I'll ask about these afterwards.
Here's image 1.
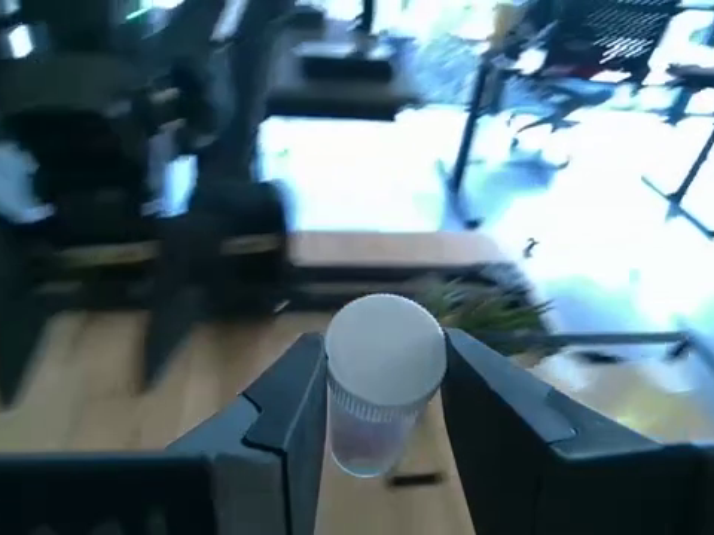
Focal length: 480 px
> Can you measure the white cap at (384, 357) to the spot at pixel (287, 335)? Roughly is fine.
47 cm
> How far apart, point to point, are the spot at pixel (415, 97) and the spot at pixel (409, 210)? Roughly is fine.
162 cm
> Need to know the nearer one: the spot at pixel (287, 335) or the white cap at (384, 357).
The white cap at (384, 357)
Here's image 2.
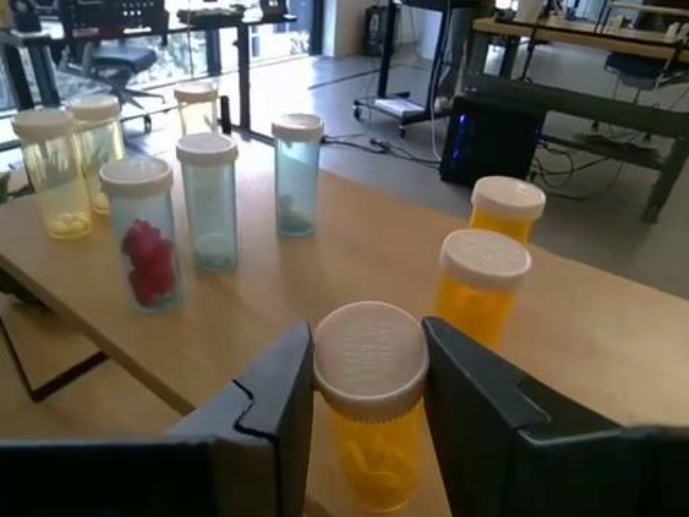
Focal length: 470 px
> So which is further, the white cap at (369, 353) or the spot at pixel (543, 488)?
The white cap at (369, 353)
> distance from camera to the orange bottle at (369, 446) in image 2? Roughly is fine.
12 cm
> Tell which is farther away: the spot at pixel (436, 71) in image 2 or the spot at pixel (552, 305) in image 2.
The spot at pixel (436, 71) in image 2
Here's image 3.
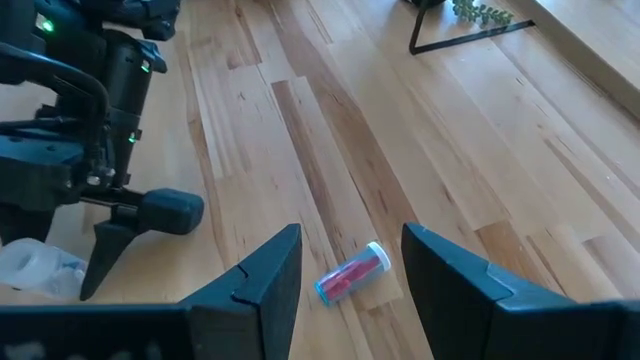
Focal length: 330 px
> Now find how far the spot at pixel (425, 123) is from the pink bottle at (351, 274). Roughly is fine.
20 cm
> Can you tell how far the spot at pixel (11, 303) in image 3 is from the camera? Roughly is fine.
26 cm
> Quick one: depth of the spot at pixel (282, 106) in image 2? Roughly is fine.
362 cm
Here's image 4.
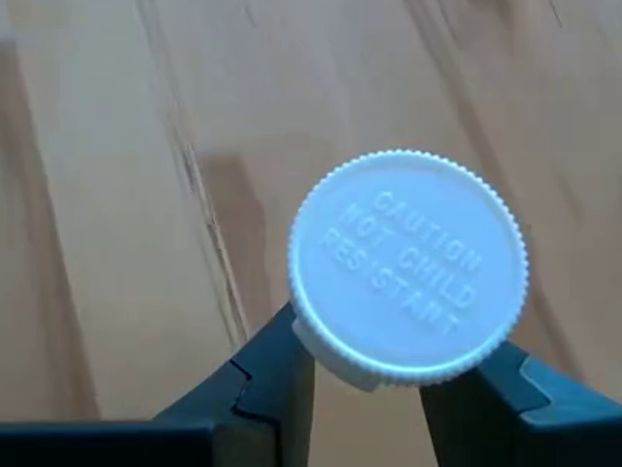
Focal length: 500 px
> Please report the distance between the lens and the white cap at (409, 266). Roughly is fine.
6 cm
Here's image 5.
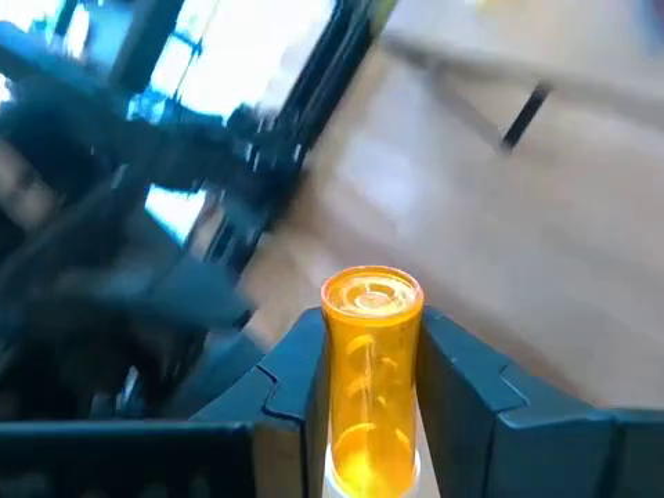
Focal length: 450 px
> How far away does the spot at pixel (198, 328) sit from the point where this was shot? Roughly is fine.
18 cm
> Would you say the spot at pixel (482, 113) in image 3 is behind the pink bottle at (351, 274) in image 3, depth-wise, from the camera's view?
Yes
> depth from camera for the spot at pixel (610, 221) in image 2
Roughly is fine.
249 cm
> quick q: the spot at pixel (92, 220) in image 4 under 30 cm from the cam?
Yes
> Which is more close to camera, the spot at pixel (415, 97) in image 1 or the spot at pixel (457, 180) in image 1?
The spot at pixel (415, 97) in image 1
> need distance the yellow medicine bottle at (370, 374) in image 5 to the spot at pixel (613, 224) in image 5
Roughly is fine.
24 cm
